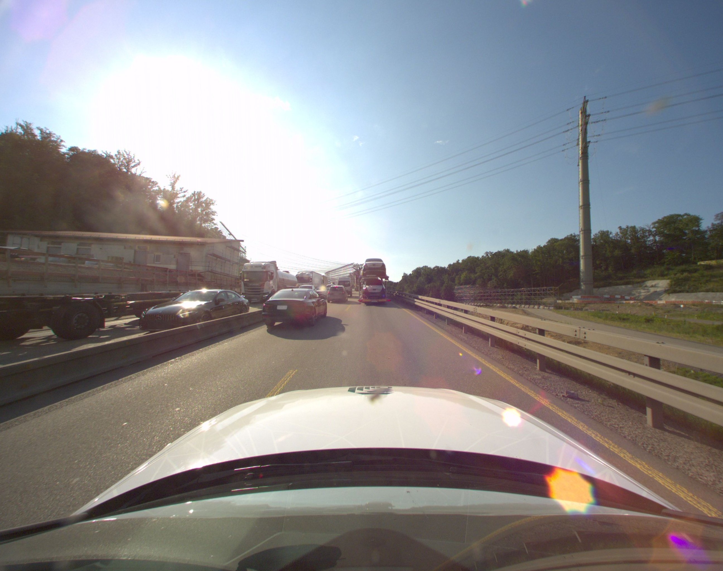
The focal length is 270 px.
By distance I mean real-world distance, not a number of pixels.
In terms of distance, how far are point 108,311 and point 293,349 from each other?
7304mm

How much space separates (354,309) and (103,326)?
1155 centimetres

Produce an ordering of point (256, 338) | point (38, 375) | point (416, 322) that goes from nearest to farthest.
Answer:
point (38, 375) < point (256, 338) < point (416, 322)

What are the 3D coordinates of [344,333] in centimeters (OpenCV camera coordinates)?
(-70, 157, 877)

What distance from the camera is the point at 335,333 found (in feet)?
28.6

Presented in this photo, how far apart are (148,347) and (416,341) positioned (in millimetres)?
6274

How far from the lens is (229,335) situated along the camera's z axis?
8557 mm

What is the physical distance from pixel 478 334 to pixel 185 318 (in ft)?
31.3

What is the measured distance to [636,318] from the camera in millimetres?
79187

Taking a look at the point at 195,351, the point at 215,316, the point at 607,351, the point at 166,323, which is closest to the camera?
the point at 195,351

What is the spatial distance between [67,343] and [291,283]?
2533 cm

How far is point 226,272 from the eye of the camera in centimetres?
3893

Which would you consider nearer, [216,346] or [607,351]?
[216,346]

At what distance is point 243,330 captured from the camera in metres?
9.58

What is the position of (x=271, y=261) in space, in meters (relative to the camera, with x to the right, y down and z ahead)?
(-8.92, -2.12, 25.38)

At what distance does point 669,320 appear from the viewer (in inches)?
2772

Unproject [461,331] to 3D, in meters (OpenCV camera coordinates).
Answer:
(3.17, 1.59, 9.09)

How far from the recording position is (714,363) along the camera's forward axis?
84.9 ft

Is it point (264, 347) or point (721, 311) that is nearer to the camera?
point (264, 347)

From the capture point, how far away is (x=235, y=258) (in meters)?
41.9

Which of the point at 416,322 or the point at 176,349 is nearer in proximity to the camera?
the point at 176,349

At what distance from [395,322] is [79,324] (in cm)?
1030

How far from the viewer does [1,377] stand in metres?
3.51
